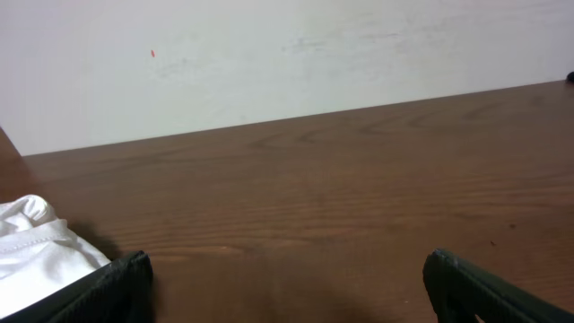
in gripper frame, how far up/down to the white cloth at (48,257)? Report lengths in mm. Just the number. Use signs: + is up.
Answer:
-84
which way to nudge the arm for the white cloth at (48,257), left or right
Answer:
left
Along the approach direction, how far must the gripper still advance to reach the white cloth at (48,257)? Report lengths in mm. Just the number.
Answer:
88
